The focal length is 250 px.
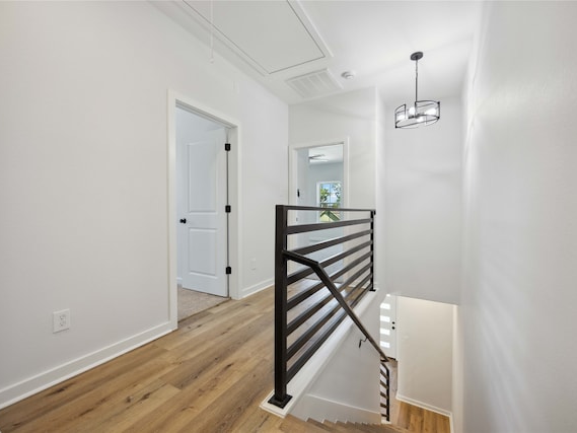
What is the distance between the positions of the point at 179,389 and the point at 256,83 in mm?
3203

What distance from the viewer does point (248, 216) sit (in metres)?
3.10

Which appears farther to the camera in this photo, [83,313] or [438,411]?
[438,411]

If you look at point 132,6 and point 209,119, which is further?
point 209,119

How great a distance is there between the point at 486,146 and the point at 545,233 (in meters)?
1.21

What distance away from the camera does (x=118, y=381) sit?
4.98 ft

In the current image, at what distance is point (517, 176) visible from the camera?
3.44 feet

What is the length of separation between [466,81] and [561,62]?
275cm

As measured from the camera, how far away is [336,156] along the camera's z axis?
21.9ft

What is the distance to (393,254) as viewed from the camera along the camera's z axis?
4.02m

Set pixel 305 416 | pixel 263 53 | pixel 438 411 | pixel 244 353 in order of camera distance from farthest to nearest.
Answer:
pixel 438 411, pixel 263 53, pixel 244 353, pixel 305 416

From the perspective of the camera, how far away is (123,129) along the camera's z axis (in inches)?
72.7

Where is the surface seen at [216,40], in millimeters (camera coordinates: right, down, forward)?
(-679, -1682, 2413)

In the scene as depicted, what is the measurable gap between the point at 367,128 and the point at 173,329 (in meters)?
3.21

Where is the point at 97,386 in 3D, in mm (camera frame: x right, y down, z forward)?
(-1091, 980, 1477)

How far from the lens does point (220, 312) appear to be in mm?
2524

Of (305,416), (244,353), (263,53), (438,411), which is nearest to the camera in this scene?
(305,416)

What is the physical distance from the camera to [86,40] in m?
1.67

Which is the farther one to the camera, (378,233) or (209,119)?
(378,233)

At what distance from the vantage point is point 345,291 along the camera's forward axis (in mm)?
3157

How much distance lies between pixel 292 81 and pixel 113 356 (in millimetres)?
3270

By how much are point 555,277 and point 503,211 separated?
671mm

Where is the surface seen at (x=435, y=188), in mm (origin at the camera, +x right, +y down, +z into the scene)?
(2233, -429, 3715)
